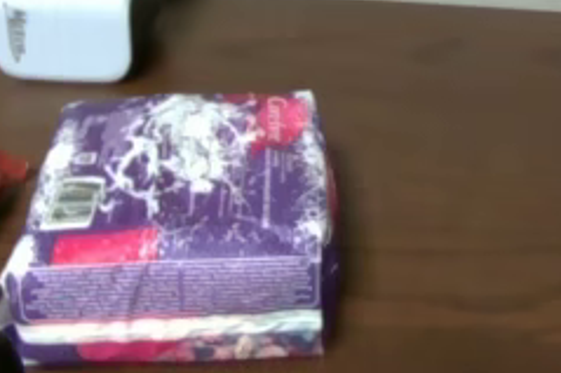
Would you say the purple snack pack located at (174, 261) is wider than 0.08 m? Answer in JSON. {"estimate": true}
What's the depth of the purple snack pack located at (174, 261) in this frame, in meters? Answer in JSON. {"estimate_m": 0.270}
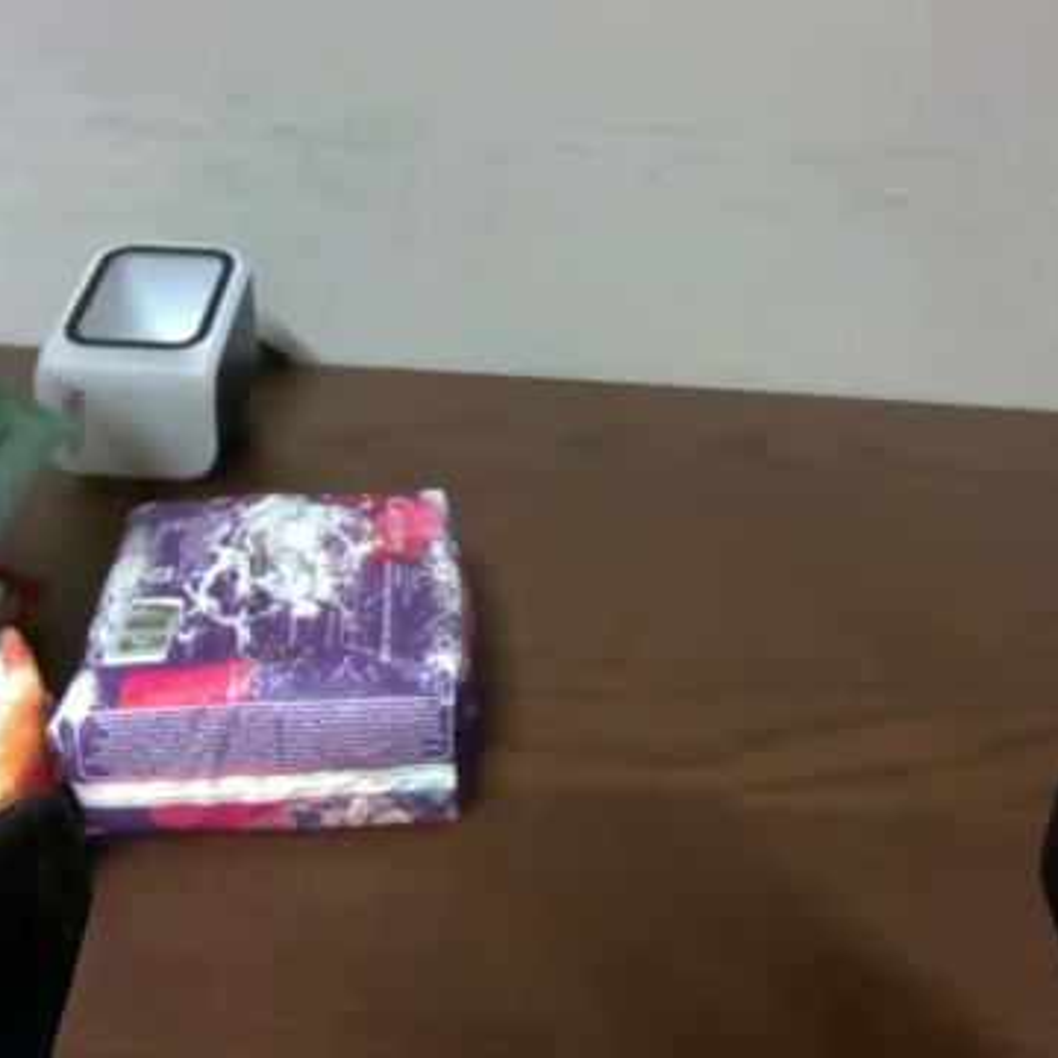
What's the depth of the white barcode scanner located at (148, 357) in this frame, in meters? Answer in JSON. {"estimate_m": 0.455}
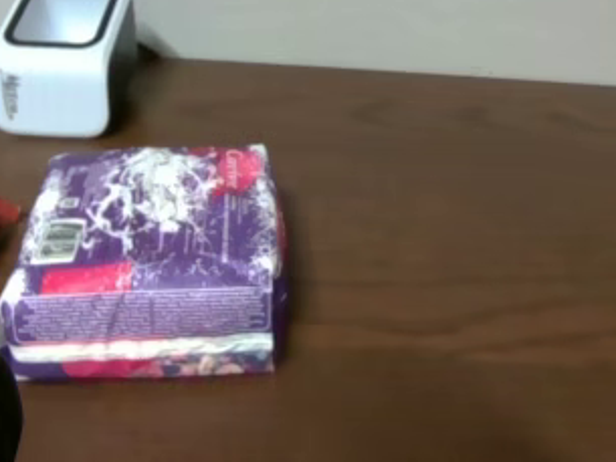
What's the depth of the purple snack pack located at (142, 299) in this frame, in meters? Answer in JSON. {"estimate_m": 0.270}
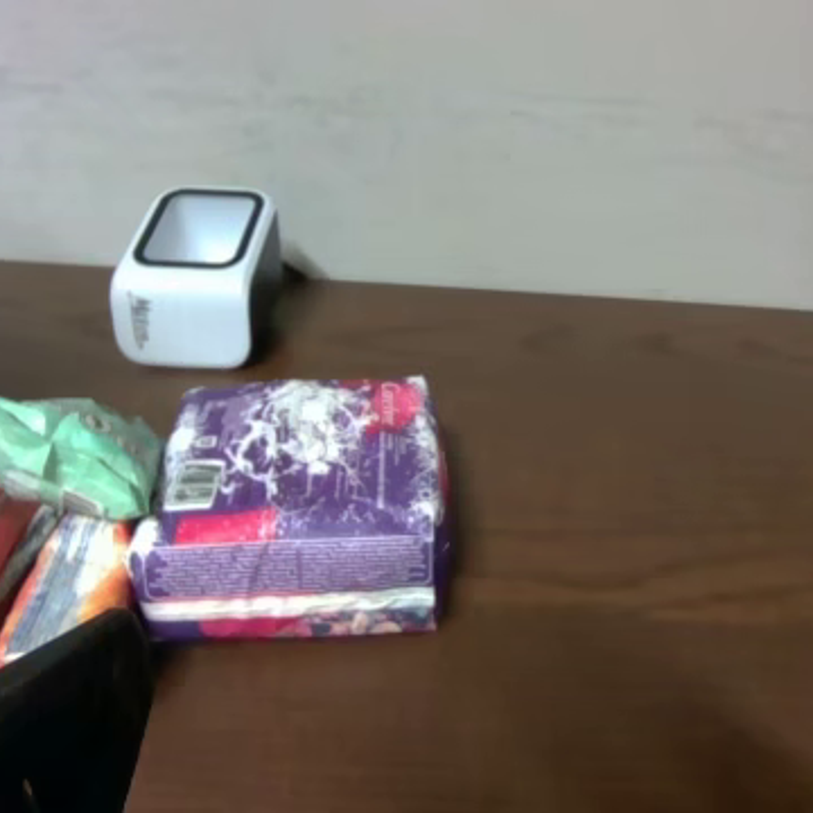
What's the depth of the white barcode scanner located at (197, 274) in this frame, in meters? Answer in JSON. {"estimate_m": 0.454}
